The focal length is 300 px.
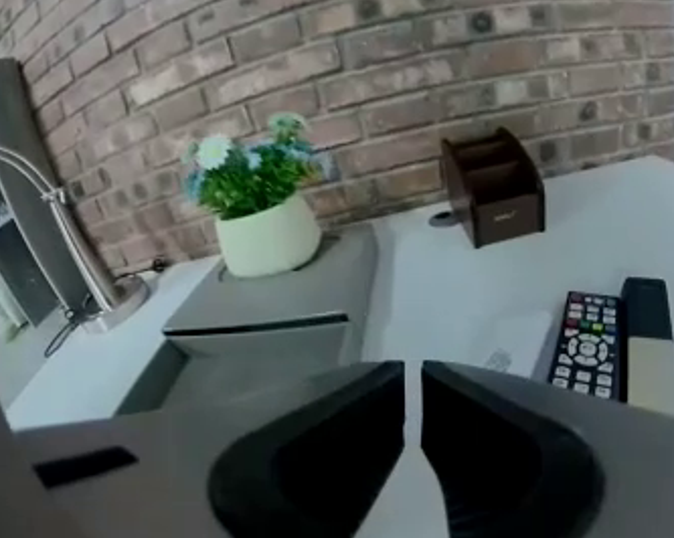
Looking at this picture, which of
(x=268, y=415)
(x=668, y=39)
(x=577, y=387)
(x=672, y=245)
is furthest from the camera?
(x=668, y=39)

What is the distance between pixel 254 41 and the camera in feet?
1.352

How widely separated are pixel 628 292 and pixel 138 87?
77.4cm

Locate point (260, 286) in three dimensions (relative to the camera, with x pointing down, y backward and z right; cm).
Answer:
(2.1, -37.4, -9.2)

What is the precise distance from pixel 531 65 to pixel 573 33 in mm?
102

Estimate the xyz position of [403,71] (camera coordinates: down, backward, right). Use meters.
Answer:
(-0.306, -0.406, 0.094)

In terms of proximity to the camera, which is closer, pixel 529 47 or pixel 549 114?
pixel 529 47

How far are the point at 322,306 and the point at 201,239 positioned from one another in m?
0.437

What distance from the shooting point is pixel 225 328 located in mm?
331

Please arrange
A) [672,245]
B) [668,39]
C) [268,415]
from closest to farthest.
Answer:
[268,415] → [672,245] → [668,39]

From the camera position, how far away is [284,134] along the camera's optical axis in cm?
34.8

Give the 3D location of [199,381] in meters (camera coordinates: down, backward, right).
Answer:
(0.124, -0.332, -0.152)

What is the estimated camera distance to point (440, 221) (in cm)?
46.1

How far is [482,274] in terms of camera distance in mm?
331

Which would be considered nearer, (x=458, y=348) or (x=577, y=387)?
(x=577, y=387)

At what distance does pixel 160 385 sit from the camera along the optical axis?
0.332 meters

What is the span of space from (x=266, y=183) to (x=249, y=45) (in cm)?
27.5

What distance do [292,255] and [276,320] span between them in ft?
0.294

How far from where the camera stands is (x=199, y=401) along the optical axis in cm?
30.7

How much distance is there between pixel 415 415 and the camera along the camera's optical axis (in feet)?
0.750

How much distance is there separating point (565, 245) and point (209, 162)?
0.407 m

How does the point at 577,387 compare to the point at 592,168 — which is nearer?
the point at 577,387

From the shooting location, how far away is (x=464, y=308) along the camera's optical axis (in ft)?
0.983
